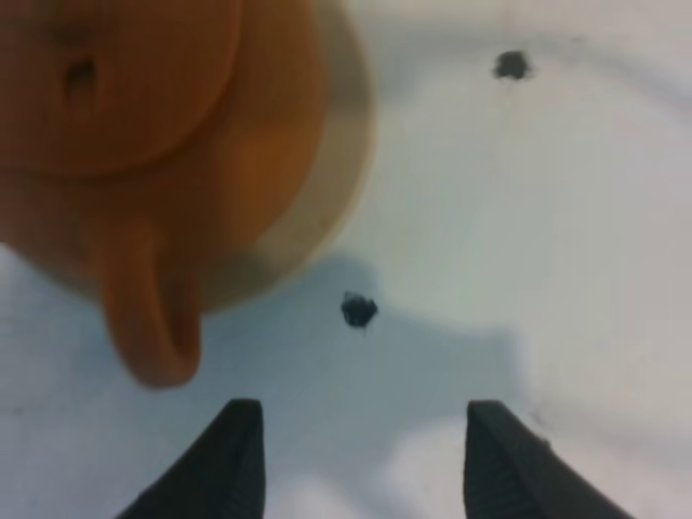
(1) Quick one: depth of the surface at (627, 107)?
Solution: 0.187 meters
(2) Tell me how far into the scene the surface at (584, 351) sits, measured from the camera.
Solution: 0.183 meters
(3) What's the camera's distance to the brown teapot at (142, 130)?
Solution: 0.118 meters
